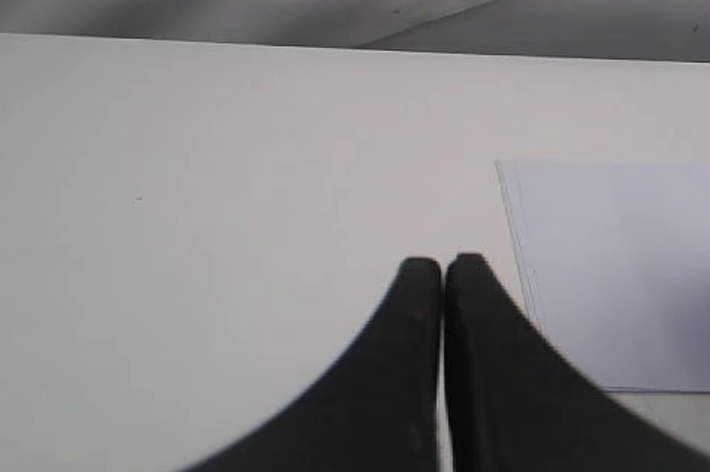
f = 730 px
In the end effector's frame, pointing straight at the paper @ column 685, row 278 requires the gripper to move down.
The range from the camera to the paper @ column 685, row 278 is 441 mm.
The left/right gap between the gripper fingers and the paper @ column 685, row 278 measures 145 mm to the right.
